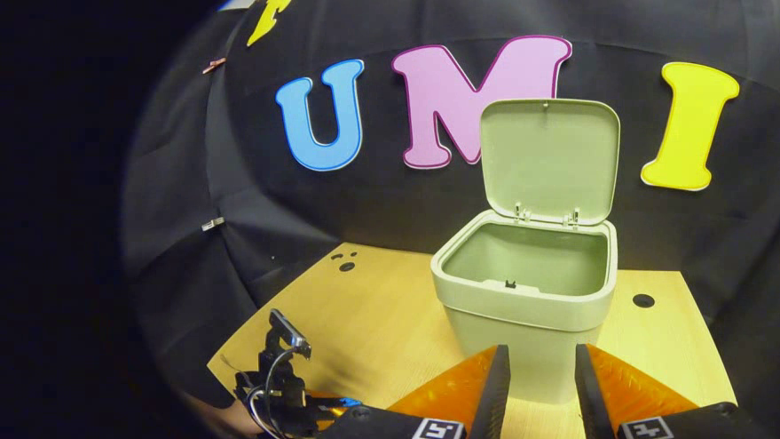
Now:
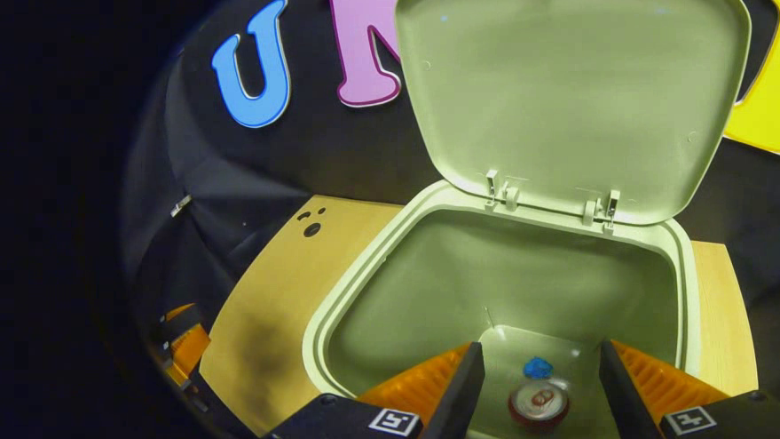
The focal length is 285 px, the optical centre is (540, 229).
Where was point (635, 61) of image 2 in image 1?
[578, 149]
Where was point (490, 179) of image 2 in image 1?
[517, 207]
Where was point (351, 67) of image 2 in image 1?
[418, 138]
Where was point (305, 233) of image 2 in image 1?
[340, 268]
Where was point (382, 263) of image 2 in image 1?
[464, 241]
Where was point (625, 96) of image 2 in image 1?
[575, 164]
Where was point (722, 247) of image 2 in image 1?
[678, 274]
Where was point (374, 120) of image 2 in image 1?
[425, 181]
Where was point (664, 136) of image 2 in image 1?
[593, 179]
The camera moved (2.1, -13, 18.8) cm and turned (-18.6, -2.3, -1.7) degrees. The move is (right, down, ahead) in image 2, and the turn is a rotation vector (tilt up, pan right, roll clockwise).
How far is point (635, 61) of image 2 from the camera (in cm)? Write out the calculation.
Match in image 1: (578, 149)
Lens distortion: too large to triangulate
Estimated depth ≈ 11.4 cm
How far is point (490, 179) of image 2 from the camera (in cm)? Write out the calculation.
Match in image 1: (517, 207)
Lens distortion: small
Corrected for the turn = (517, 207) rotated by (18.6, 2.3, 1.7) degrees = (529, 108)
Shift in y = 108 - 179 = -71 px
Pixels from centre = 108 - 229 = -121 px
Depth = (focal length · move down - pixels from centre · move ahead) / shift = (285 · (-13) - (-121) · 18.8) / (-71) = (-3705 - (-2274.8)) / (-71) = -1430.2 / (-71) = 20.1 cm
